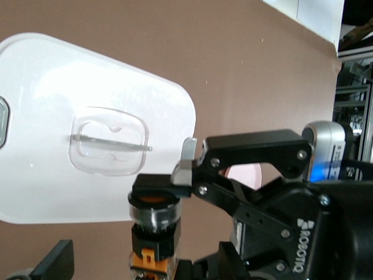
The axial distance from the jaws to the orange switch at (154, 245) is 0.018 m.
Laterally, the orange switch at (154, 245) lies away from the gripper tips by 0.005 m right.
